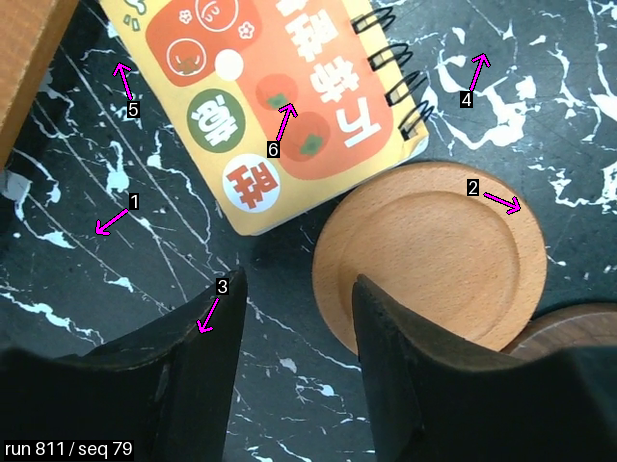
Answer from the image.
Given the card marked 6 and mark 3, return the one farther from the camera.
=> The card marked 6
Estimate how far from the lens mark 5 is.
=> 5.5 inches
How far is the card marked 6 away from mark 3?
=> 3.2 inches
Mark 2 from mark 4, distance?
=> 2.2 inches
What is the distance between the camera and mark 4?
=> 5.1 inches
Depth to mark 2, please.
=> 5.4 inches
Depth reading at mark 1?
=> 6.3 inches
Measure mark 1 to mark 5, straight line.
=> 2.7 inches
